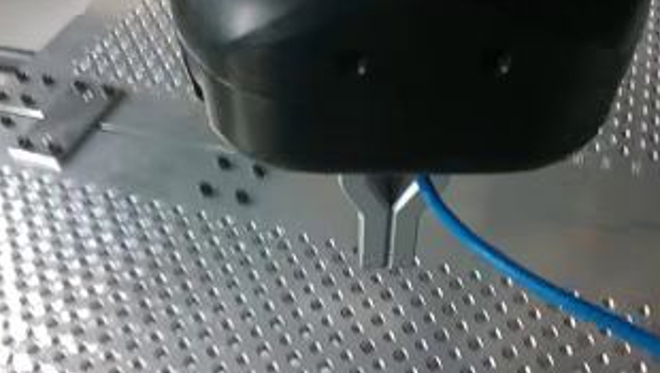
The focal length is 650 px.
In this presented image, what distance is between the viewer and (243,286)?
421 millimetres

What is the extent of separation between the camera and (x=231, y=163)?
508 millimetres

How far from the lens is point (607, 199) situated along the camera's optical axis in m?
0.445

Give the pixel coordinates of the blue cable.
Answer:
[563,299]

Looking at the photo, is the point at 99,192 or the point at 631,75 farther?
the point at 631,75

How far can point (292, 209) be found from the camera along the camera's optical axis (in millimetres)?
466

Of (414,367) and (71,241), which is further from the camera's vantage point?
(71,241)

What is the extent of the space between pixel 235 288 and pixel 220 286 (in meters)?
0.010

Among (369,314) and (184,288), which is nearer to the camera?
(369,314)

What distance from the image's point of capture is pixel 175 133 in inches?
21.26

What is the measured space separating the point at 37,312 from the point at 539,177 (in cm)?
35.6

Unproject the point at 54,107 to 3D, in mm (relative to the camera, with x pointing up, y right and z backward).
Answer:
(68, -240, -575)

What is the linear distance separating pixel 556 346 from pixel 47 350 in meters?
0.309

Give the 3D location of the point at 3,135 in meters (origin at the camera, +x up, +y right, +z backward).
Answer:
(0.043, -0.278, -0.560)

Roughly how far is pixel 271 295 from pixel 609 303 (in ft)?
0.684

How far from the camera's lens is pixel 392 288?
409 millimetres

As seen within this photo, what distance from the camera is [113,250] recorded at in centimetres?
45.5

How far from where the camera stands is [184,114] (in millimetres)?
558
